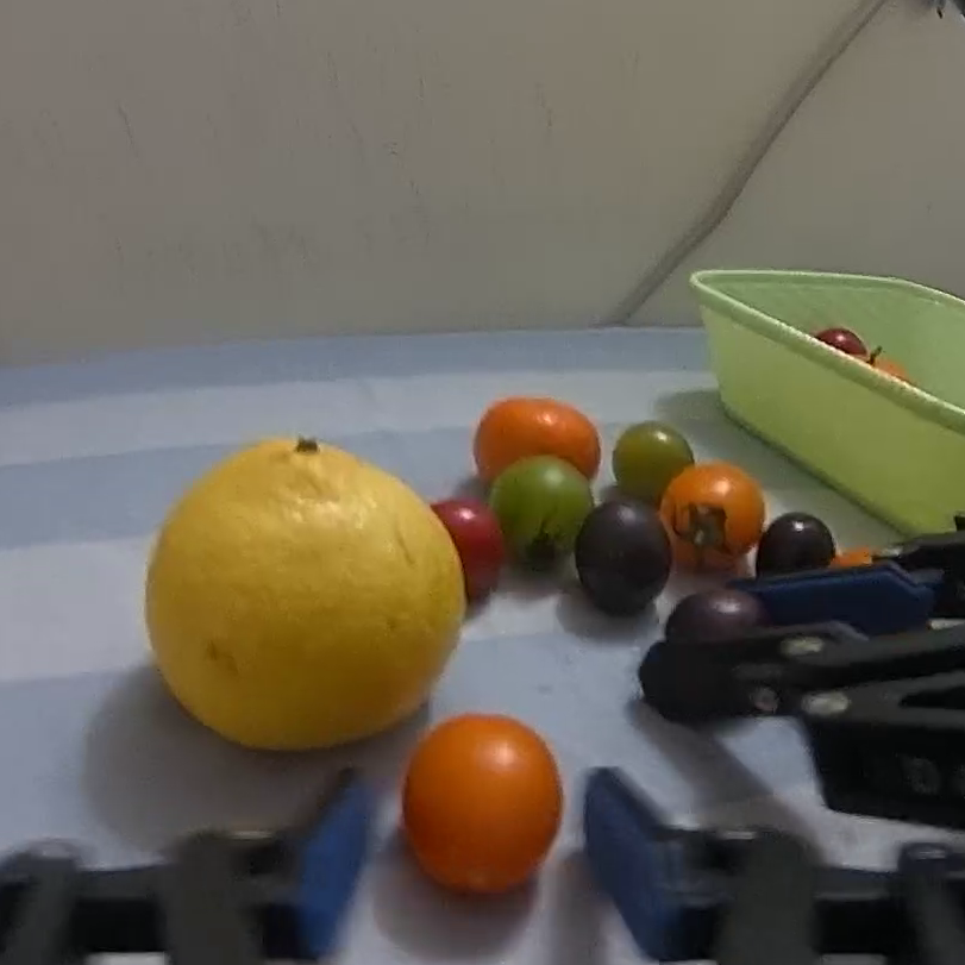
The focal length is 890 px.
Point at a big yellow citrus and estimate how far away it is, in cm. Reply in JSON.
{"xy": [304, 595], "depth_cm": 15.6}
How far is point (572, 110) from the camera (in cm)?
38.7
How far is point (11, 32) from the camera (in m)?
0.279
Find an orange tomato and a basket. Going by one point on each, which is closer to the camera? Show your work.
Orange tomato: pixel (482, 803), depth ≈ 13.9 cm
Basket: pixel (934, 458), depth ≈ 25.3 cm
Depths: 13.9 < 25.3
Answer: orange tomato
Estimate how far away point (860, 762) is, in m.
0.124
